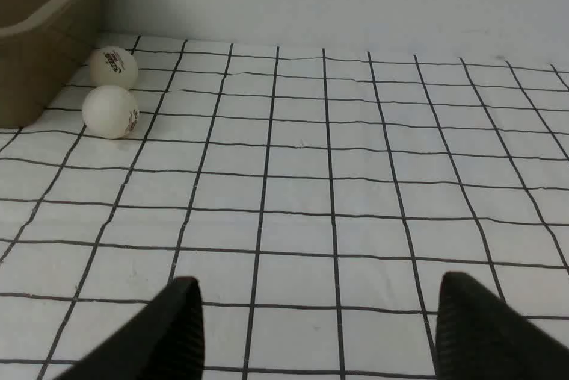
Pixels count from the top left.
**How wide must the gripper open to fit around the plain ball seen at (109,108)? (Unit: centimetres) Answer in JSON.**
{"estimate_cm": 4.0}

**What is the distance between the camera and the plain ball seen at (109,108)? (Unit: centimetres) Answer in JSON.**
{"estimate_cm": 40.7}

